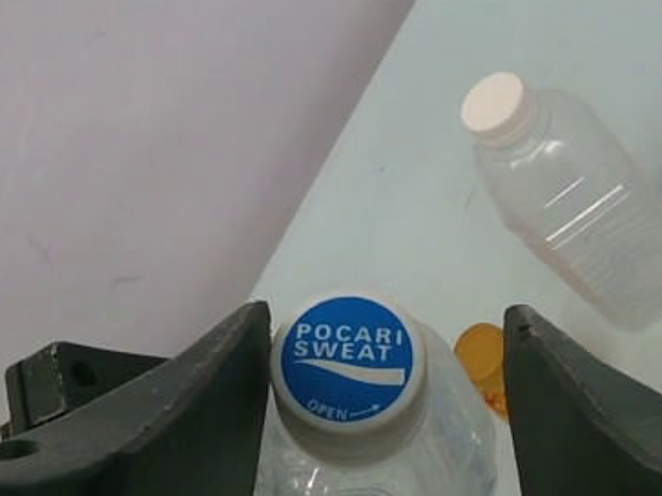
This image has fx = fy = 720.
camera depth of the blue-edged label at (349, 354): 0.142m.
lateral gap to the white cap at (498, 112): Right: 0.058m.
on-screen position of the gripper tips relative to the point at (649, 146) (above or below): Below.
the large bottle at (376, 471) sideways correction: Left: 0.002m.
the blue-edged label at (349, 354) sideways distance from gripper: Left: 0.007m.
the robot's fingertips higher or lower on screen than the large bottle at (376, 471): Higher.
